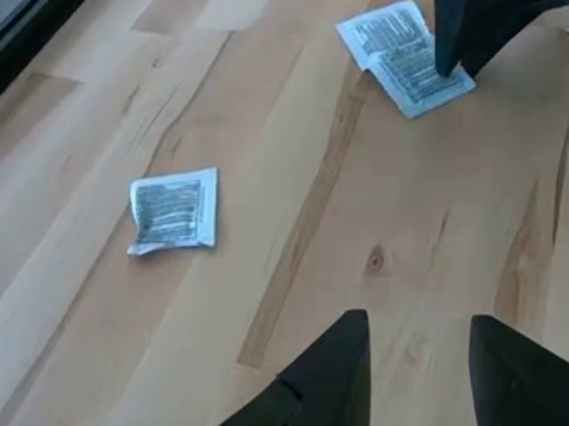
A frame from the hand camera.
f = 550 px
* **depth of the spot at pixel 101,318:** 11.2 inches
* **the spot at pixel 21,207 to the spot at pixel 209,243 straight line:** 4.6 inches
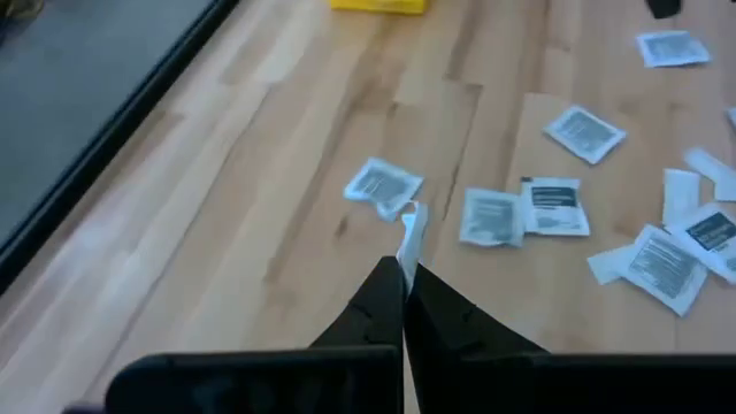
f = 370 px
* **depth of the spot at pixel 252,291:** 12.2 inches
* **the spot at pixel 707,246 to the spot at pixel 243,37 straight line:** 21.0 inches
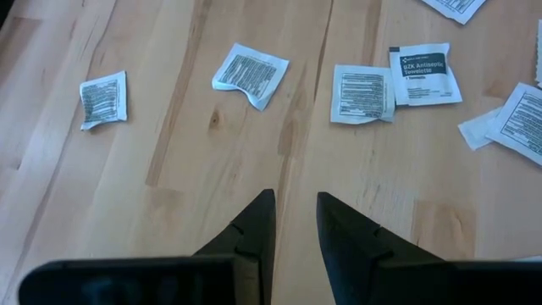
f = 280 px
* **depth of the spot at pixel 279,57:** 9.8 inches
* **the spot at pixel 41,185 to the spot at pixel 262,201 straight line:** 10.3 inches
